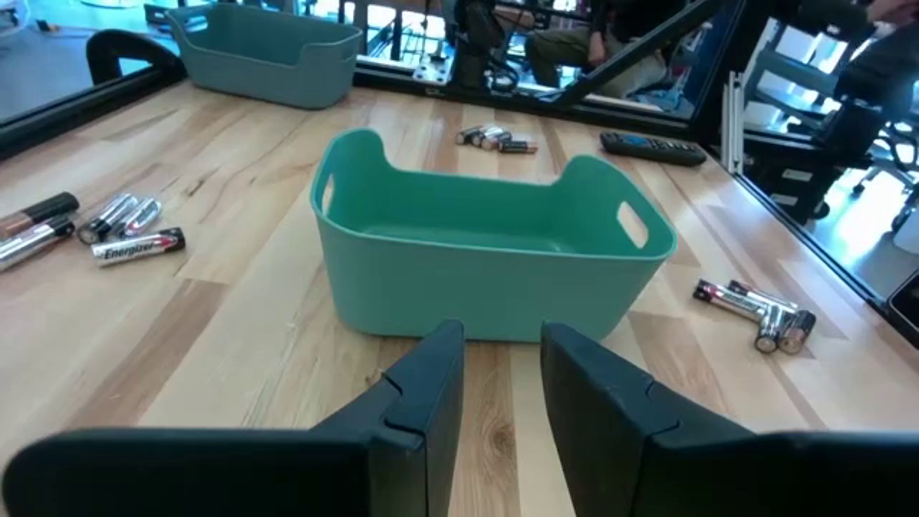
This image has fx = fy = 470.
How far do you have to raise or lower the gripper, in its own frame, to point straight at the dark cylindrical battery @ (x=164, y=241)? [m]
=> Down: 0.030 metres.
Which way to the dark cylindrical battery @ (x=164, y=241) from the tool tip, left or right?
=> Left.
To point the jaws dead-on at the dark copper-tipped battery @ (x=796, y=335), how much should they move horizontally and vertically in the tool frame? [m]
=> Right: 0.220 metres, down: 0.099 metres.
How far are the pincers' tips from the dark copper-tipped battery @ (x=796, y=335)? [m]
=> 0.306 metres.
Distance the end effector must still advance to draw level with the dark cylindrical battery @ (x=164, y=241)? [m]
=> 0.184 metres.
